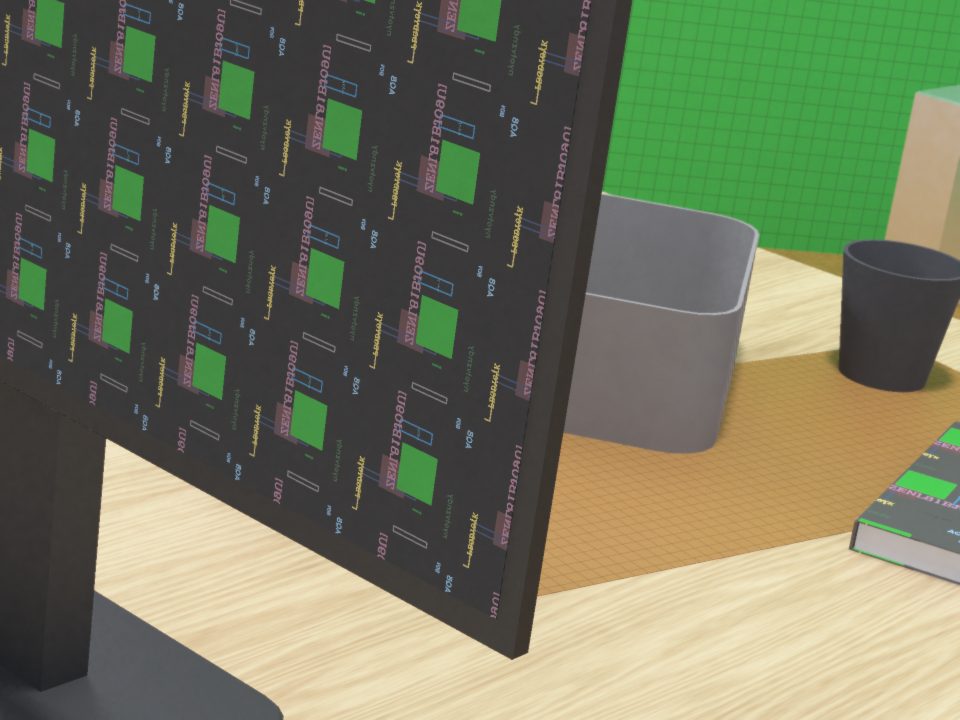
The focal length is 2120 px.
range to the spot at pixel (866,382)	1.44 m
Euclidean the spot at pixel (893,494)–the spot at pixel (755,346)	0.29 m
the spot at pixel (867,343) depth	1.43 m
